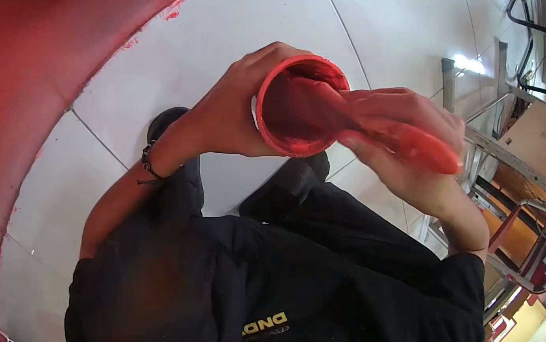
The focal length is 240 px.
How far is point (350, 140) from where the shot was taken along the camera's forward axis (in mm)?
151

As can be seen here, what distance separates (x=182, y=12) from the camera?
36.8 cm

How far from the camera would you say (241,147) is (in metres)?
0.229

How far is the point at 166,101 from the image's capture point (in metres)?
0.444

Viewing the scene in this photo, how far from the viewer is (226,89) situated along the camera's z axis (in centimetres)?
21.5

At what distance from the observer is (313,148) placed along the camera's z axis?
0.222 m

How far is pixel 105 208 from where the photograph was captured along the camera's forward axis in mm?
247

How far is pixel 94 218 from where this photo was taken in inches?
9.92

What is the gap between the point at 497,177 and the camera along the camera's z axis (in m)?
0.929
